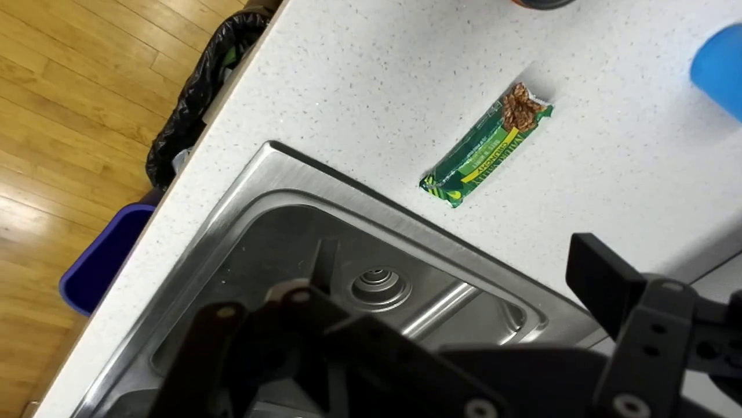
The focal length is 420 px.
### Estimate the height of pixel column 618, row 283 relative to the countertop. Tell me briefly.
Pixel column 618, row 283 is 0.26 m above the countertop.

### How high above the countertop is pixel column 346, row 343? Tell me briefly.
Measured up from the countertop, pixel column 346, row 343 is at 0.28 m.

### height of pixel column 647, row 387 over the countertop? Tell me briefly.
Measured up from the countertop, pixel column 647, row 387 is at 0.30 m.

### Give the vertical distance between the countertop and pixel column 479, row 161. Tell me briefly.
Pixel column 479, row 161 is 0.03 m above the countertop.

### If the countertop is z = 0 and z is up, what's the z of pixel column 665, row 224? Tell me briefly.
Measured up from the countertop, pixel column 665, row 224 is at 0.00 m.

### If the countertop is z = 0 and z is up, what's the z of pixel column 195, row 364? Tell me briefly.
Measured up from the countertop, pixel column 195, row 364 is at 0.28 m.

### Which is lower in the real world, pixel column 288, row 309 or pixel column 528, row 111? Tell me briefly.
Of pixel column 288, row 309 and pixel column 528, row 111, pixel column 528, row 111 is lower.

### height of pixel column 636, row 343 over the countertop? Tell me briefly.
Relative to the countertop, the height of pixel column 636, row 343 is 0.29 m.

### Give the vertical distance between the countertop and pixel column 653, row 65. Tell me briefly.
Relative to the countertop, the height of pixel column 653, row 65 is 0.00 m.

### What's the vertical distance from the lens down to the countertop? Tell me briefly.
The camera is 0.33 m above the countertop.

